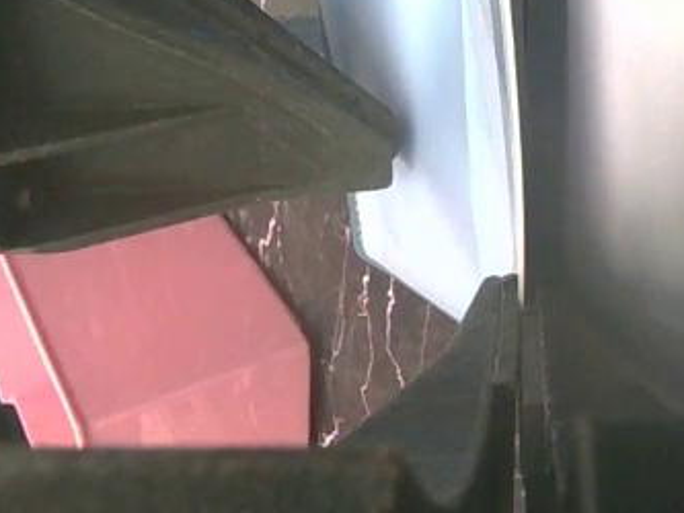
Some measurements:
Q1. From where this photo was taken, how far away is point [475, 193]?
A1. 6.7 in

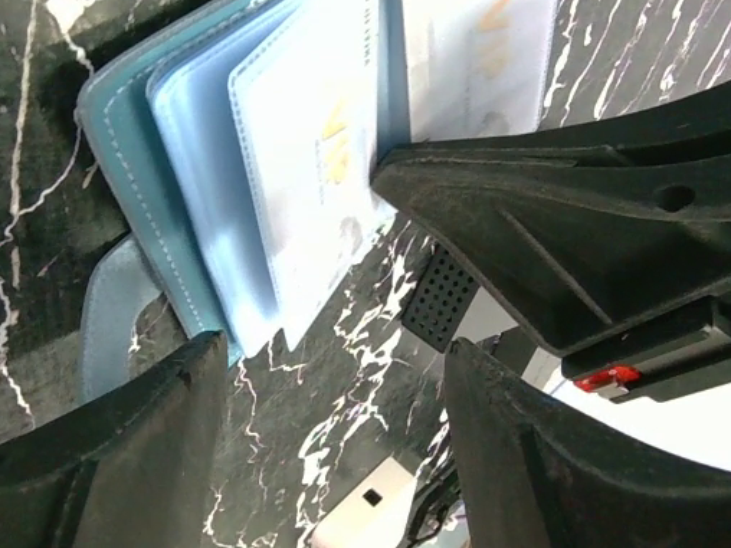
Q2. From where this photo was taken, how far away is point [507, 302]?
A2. 7.7 in

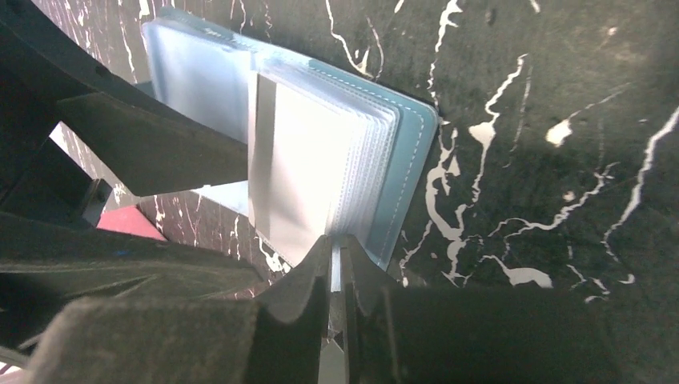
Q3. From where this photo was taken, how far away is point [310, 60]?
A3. 5.7 in

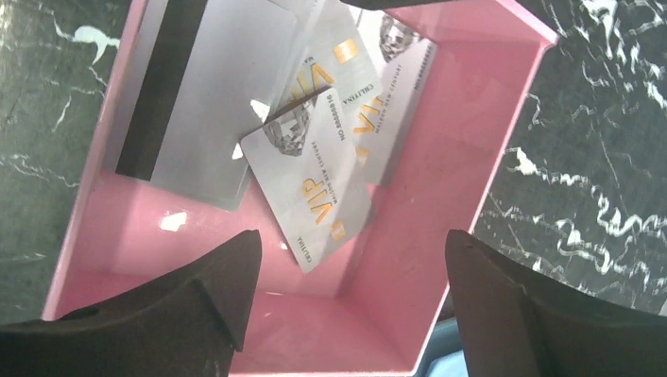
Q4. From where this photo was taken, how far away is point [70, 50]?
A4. 6.4 in

